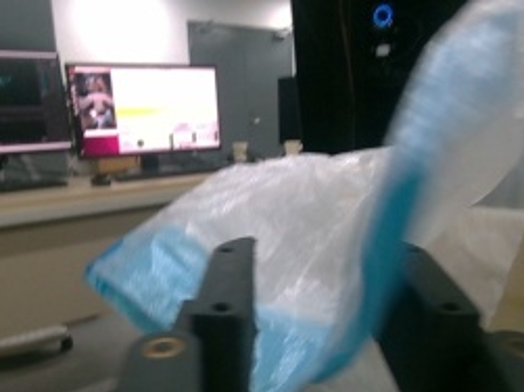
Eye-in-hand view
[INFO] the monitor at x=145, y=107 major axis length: 0.57 metres
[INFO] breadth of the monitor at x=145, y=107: 0.33 metres
